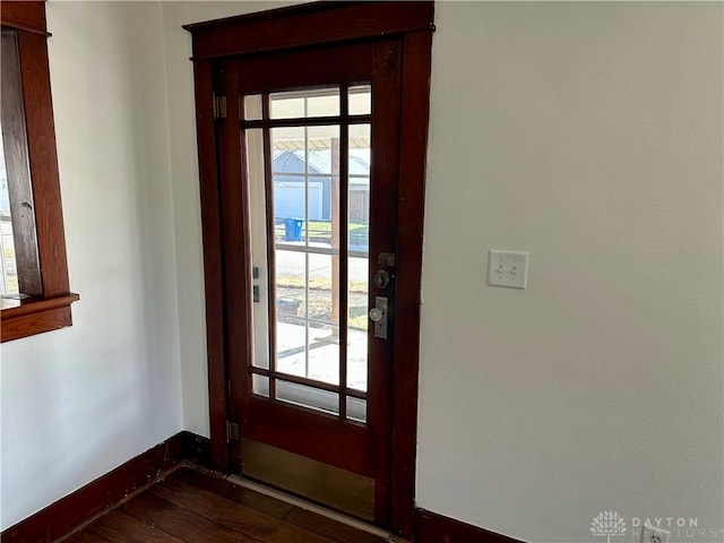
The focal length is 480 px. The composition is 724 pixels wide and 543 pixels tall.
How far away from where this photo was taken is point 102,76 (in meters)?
1.83

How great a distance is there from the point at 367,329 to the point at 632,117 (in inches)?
43.6

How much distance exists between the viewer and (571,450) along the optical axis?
1.53 m

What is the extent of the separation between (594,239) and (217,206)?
1.44 meters

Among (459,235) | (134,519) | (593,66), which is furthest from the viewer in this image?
(134,519)

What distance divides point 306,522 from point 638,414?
132 cm

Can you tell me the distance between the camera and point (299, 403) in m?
2.03

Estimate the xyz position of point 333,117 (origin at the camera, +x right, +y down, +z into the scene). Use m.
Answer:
(-0.11, -0.57, 1.76)

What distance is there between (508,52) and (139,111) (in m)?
1.47

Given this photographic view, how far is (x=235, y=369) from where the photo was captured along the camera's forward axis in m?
2.15

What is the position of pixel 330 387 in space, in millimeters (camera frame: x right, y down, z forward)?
(-126, 470, 1938)

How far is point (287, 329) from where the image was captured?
2.00m

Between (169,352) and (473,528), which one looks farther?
(169,352)

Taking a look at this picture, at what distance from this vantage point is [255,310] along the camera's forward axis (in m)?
2.06

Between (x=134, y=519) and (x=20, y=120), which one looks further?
(x=134, y=519)

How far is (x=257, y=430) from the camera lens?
2.15 m

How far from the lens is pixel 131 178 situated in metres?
1.99

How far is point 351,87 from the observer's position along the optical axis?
5.63ft

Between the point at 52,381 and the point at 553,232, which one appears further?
the point at 52,381

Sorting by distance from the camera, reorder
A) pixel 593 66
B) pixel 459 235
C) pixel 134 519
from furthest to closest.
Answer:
pixel 134 519 → pixel 459 235 → pixel 593 66

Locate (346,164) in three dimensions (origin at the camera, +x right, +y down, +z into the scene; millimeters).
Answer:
(-56, -392, 1755)

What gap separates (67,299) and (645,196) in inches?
76.1

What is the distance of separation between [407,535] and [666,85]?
1.75 m
